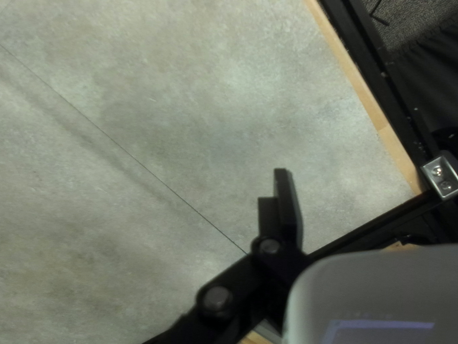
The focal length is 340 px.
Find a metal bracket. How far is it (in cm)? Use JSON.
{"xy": [437, 168], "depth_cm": 28.2}
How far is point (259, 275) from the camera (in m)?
0.103
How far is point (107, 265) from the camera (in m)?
0.333
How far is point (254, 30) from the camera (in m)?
0.217
